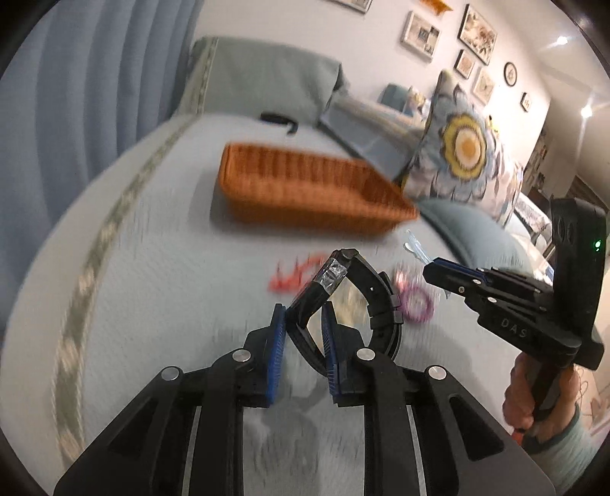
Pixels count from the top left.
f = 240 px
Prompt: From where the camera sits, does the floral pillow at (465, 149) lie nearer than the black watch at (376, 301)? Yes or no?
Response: No.

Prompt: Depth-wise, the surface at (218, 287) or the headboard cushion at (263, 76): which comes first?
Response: The surface at (218, 287).

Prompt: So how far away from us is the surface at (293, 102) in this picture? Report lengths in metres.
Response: 1.034 metres.

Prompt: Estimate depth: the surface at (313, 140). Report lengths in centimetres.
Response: 81.8 centimetres.

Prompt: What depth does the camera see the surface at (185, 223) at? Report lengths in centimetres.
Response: 27.0 centimetres.

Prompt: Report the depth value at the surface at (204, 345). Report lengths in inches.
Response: 6.7 inches.

